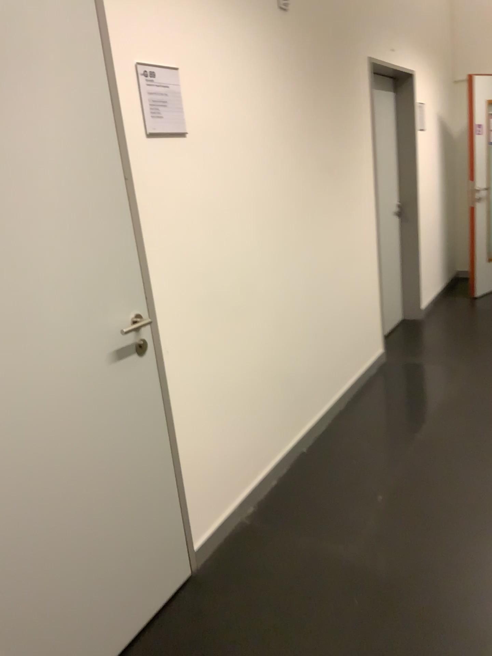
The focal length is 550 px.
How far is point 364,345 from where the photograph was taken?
3.75 meters

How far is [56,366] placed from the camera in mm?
1495

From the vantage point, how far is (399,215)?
4.58 meters

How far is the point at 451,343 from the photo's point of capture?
415 centimetres

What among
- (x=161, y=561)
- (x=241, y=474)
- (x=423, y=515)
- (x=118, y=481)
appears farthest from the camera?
(x=241, y=474)

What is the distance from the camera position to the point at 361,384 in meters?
3.55

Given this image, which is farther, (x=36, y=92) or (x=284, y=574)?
(x=284, y=574)

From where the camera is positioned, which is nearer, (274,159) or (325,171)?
(274,159)

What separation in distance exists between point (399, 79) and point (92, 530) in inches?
166

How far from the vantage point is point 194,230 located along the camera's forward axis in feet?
6.67

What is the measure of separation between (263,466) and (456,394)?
134 centimetres

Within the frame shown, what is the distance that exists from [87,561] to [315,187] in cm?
210

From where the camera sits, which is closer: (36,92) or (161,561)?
(36,92)

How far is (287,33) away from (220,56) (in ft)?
2.13

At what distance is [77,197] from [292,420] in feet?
5.63

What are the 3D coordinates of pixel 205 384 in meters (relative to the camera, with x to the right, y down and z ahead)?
(-0.15, 0.25, 2.14)

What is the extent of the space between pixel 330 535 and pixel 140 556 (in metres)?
0.76

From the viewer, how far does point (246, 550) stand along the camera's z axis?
7.03 ft

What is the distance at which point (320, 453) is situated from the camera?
2789 mm

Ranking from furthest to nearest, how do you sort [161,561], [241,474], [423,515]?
1. [241,474]
2. [423,515]
3. [161,561]

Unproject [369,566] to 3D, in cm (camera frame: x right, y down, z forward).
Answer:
(45, 88, 198)

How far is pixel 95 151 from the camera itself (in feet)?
5.23

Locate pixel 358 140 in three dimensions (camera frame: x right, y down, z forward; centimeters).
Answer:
(72, -113, 347)
